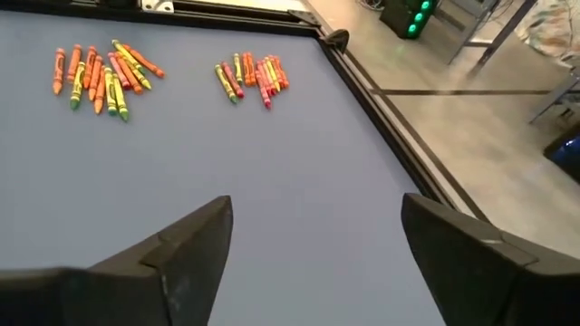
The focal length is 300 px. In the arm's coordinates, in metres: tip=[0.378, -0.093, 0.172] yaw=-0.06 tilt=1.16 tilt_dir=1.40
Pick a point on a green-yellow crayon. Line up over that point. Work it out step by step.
Green-yellow crayon: pixel (77, 85)
Spot straight below the gripper: below the image
Error right in the image ≈ -0.239 m
Error up in the image ≈ 0.255 m
Image right, in the arm's axes = (cos(yaw), sin(yaw)) = (cos(-0.06), sin(-0.06)) = (0.998, -0.060)
Image up, in the arm's axes = (-sin(yaw), cos(yaw)) = (0.060, 0.998)
Move = error right * image right + error up * image up = -0.239 * (0.998, -0.060) + 0.255 * (0.060, 0.998) = (-0.223, 0.269) m
New position = tip + move = (0.378, -0.093) + (-0.223, 0.269) = (0.155, 0.176) m
Length of the move = sqrt((-0.223)^2 + 0.269^2) = 0.349 m
Lined up already (within 0.02 m)? 0.349 >= 0.02, so no
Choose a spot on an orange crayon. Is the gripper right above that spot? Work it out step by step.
Orange crayon: pixel (75, 58)
Spot straight below the gripper: below the image
Error right in the image ≈ -0.265 m
Error up in the image ≈ 0.309 m
Image right, in the arm's axes = (cos(yaw), sin(yaw)) = (cos(-0.06), sin(-0.06)) = (0.998, -0.060)
Image up, in the arm's axes = (-sin(yaw), cos(yaw)) = (0.060, 0.998)
Move = error right * image right + error up * image up = -0.265 * (0.998, -0.060) + 0.309 * (0.060, 0.998) = (-0.246, 0.324) m
New position = tip + move = (0.378, -0.093) + (-0.246, 0.324) = (0.132, 0.231) m
Length of the move = sqrt((-0.246)^2 + 0.324^2) = 0.407 m
Lined up (within 0.02 m)? 0.407 >= 0.02, so no
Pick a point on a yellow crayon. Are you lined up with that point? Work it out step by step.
Yellow crayon: pixel (110, 87)
Spot straight below the gripper: below the image
Error right in the image ≈ -0.202 m
Error up in the image ≈ 0.260 m
Image right, in the arm's axes = (cos(yaw), sin(yaw)) = (cos(-0.06), sin(-0.06)) = (0.998, -0.060)
Image up, in the arm's axes = (-sin(yaw), cos(yaw)) = (0.060, 0.998)
Move = error right * image right + error up * image up = -0.202 * (0.998, -0.060) + 0.260 * (0.060, 0.998) = (-0.186, 0.272) m
New position = tip + move = (0.378, -0.093) + (-0.186, 0.272) = (0.192, 0.179) m
Length of the move = sqrt((-0.186)^2 + 0.272^2) = 0.330 m
Lined up (within 0.02 m)? 0.330 >= 0.02, so no
